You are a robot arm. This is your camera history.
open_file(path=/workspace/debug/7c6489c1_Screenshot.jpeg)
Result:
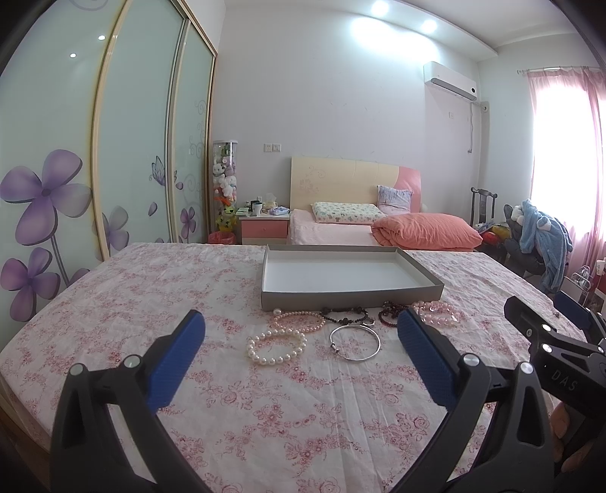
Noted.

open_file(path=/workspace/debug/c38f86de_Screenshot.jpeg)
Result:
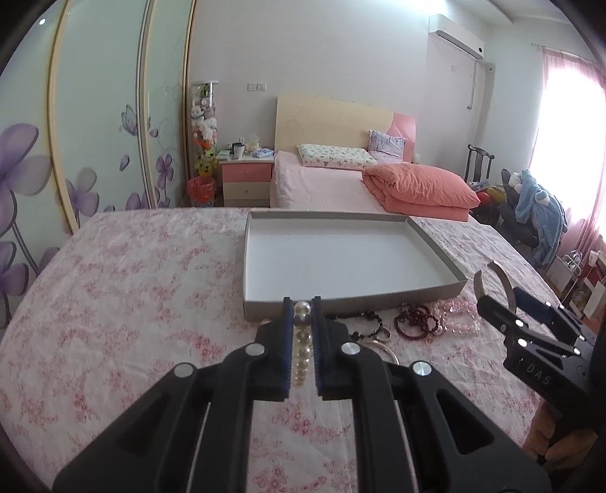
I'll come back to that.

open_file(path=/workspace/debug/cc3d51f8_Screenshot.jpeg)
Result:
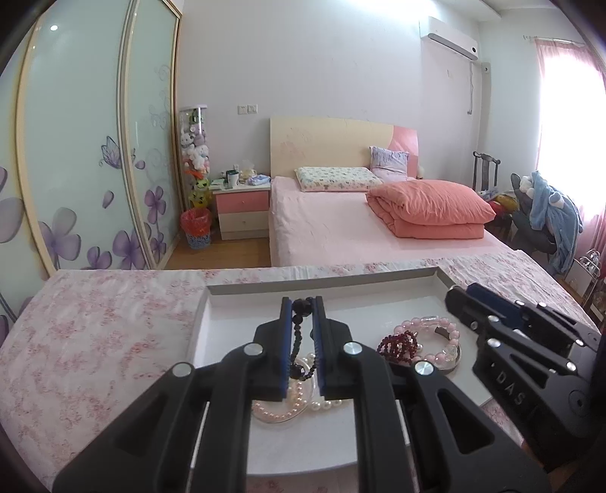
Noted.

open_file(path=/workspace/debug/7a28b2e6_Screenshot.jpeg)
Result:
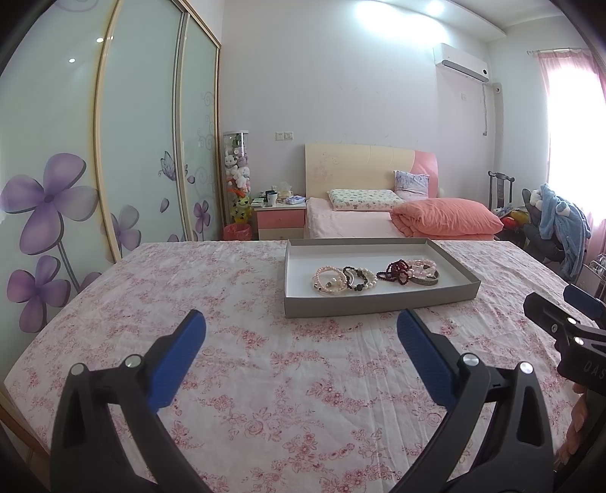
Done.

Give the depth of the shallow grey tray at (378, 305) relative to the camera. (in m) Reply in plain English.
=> The shallow grey tray at (378, 305) is at a depth of 0.30 m.
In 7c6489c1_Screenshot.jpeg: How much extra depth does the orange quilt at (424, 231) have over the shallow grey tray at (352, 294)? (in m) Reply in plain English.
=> The camera's distance to the orange quilt at (424, 231) is greater than its distance to the shallow grey tray at (352, 294) by 0.96 m.
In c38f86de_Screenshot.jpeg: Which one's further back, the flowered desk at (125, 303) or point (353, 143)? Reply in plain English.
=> Between the flowered desk at (125, 303) and point (353, 143), the one lying at greater depth is point (353, 143).
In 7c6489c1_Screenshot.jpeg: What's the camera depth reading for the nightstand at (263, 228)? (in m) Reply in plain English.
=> The nightstand at (263, 228) appears at a camera distance of 2.16 m.
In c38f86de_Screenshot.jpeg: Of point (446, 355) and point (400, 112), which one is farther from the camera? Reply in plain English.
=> Of the pair point (400, 112) and point (446, 355), the one farther out is point (400, 112).
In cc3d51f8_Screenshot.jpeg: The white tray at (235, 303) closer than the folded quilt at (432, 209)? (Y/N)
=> Y
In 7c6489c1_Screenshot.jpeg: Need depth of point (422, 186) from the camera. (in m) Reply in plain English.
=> Point (422, 186) is at a depth of 2.51 m.
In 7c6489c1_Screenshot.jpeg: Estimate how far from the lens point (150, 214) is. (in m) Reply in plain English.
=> The depth of point (150, 214) is 1.25 m.
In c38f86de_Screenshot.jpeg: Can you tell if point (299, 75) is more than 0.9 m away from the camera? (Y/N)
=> Y
